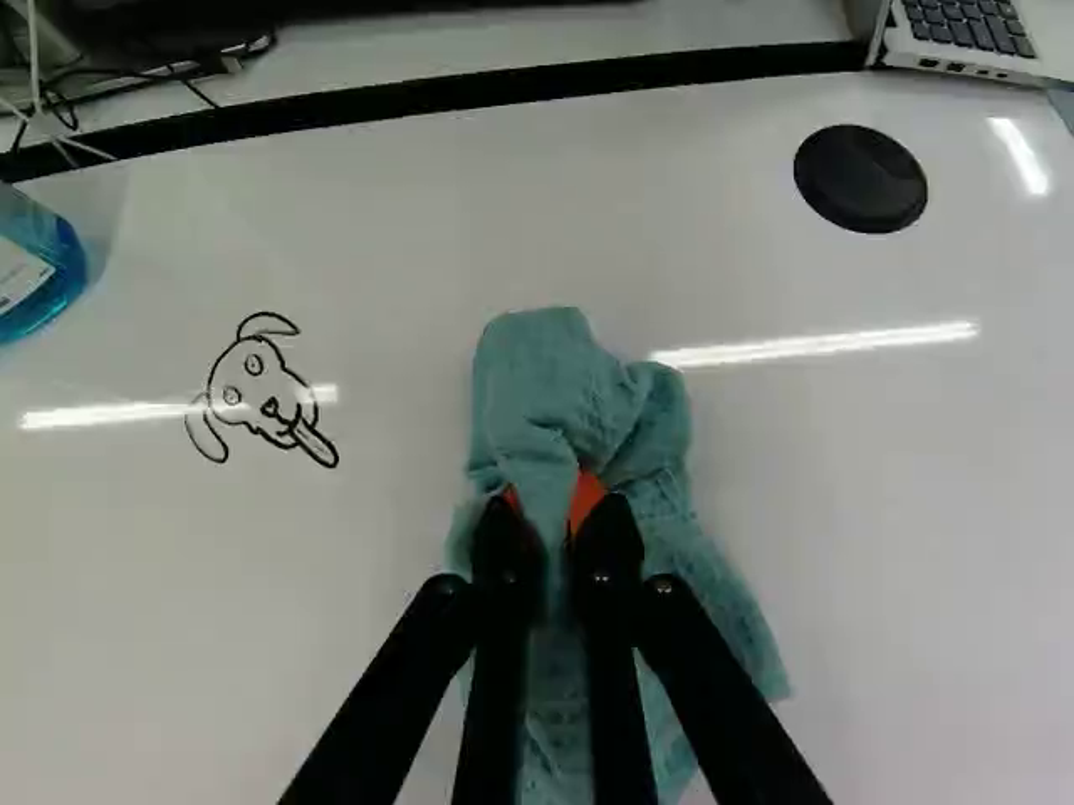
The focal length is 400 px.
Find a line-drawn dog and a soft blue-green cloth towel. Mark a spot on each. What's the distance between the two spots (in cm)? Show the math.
Line-drawn dog: pixel (252, 393), depth: about 23.4 cm
Soft blue-green cloth towel: pixel (557, 406), depth: about 15.5 cm
Gap across the image: about 17.9 cm
Depth gap = 23.4 - 15.5 = 7.9 cm
Distance = sqrt(gap across the image^2 + depth gap^2) = sqrt(17.9^2 + 7.9^2) = 19.6 cm
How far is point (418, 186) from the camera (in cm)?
26.6
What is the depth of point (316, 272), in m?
0.252
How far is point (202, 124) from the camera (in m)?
0.280
